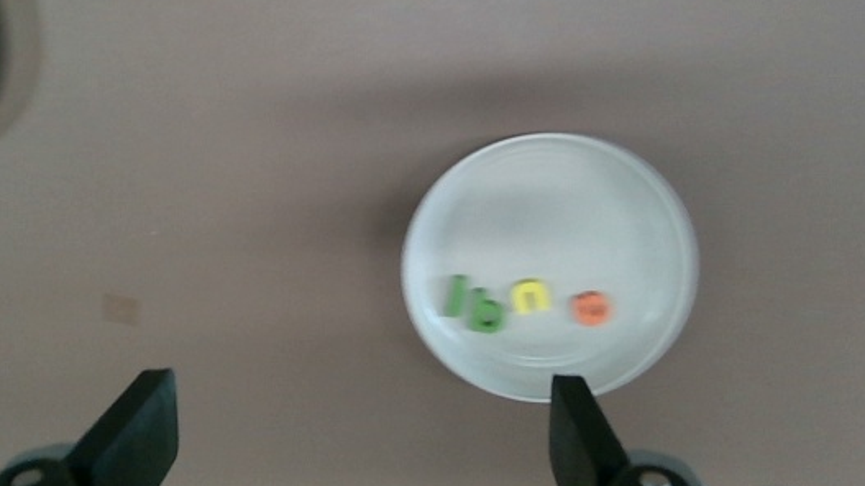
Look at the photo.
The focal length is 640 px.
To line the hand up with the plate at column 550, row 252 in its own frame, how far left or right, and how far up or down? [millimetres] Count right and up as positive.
[+115, -45]
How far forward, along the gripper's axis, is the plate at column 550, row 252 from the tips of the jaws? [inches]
11.5
